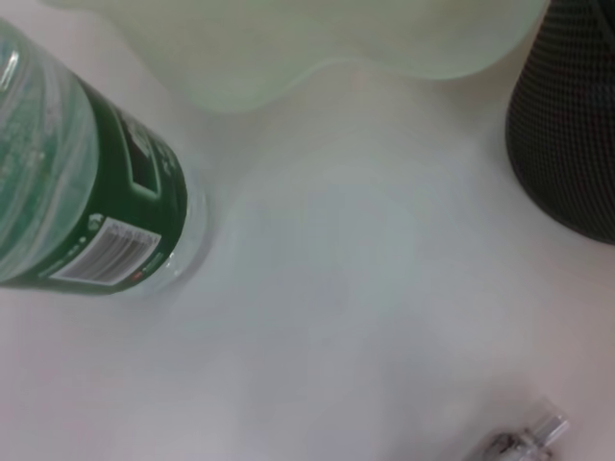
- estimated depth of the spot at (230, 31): 8.9 inches.
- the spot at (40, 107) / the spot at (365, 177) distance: 4.6 inches.
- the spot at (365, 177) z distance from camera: 8.2 inches.
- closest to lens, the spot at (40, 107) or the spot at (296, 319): The spot at (40, 107).
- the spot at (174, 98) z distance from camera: 8.9 inches.
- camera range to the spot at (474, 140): 8.1 inches.
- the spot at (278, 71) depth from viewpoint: 8.7 inches.
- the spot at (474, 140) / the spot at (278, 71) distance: 3.0 inches.
